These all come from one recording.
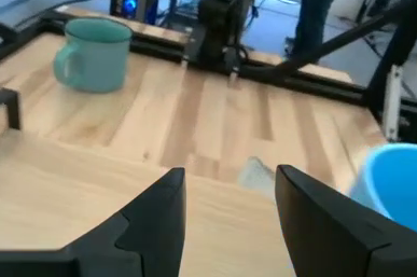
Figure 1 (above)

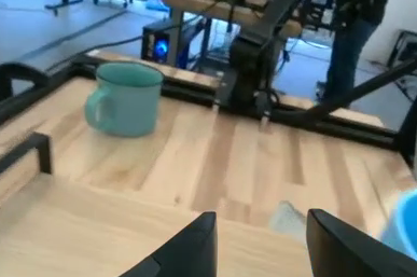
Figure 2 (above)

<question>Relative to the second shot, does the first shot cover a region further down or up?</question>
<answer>down</answer>
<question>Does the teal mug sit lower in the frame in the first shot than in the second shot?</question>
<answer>no</answer>
